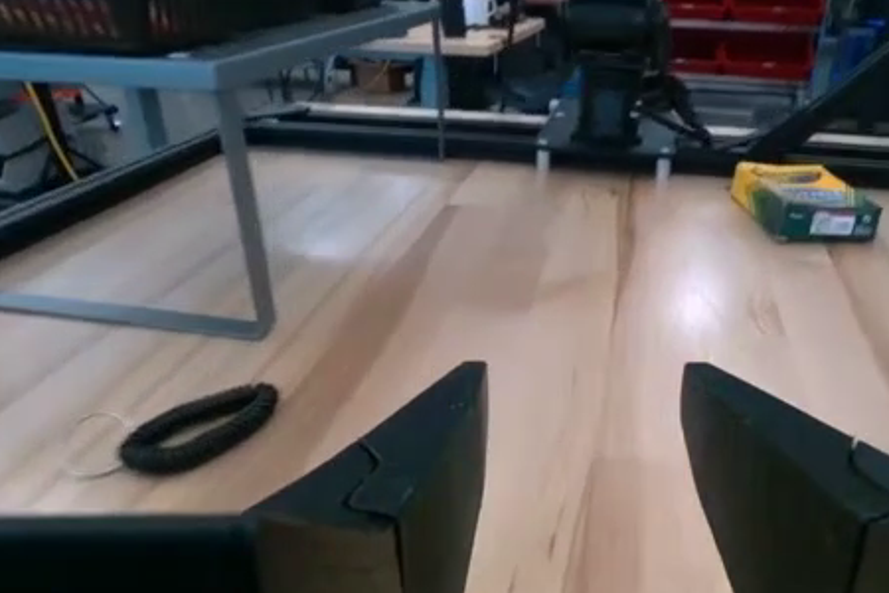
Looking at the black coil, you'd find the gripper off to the right in this shot.
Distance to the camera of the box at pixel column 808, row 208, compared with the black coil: farther.
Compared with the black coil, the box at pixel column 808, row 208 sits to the right in the photo.
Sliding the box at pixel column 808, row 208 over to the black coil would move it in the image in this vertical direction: down.
